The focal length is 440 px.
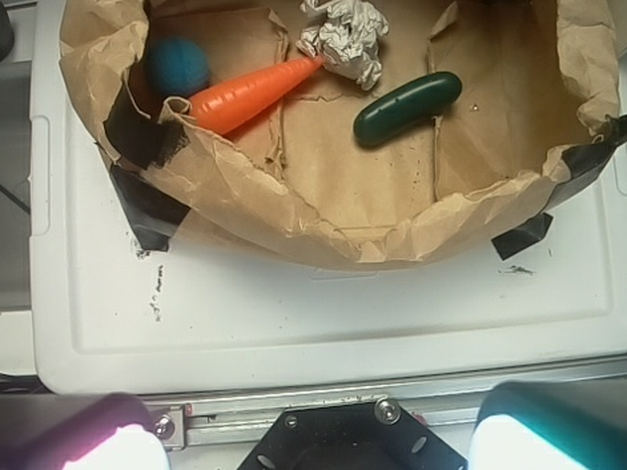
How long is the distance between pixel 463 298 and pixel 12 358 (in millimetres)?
333

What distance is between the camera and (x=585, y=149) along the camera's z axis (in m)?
0.18

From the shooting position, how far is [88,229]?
29.8 cm

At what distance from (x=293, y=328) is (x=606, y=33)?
0.756 feet

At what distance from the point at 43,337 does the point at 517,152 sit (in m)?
0.34

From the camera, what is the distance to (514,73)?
0.953 ft

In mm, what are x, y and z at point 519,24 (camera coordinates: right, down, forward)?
(131, -134, 281)

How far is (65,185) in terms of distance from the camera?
302mm

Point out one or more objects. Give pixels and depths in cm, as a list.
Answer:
- carrot (252, 95): 28.3 cm
- ball (177, 65): 28.1 cm
- pickle (408, 108): 27.8 cm
- wad (346, 36): 27.4 cm

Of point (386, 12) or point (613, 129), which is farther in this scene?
point (386, 12)

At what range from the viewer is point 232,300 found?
29.4 centimetres

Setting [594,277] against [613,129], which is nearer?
[613,129]

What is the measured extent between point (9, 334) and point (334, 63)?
0.30 metres

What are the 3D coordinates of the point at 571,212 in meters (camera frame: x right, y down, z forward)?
(0.183, -0.017, 0.310)

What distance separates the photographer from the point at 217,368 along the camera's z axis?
287mm

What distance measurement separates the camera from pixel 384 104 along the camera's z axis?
278mm

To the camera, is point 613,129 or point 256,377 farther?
point 256,377

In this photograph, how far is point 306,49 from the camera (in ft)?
0.94
